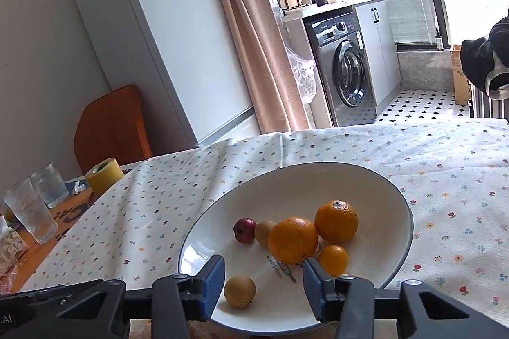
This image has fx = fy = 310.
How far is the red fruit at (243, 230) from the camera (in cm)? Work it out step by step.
True size: about 2.6 cm
Edges: (242, 243), (245, 218)
Size in pixels = sqrt((245 - 242)^2 + (243 - 218)^2) = 25 px
Depth = focal length * true size / size in pixels = 310 * 2.6 / 25 = 32.2 cm
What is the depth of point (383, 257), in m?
0.22
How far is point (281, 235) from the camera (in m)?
0.25
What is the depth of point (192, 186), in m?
0.47
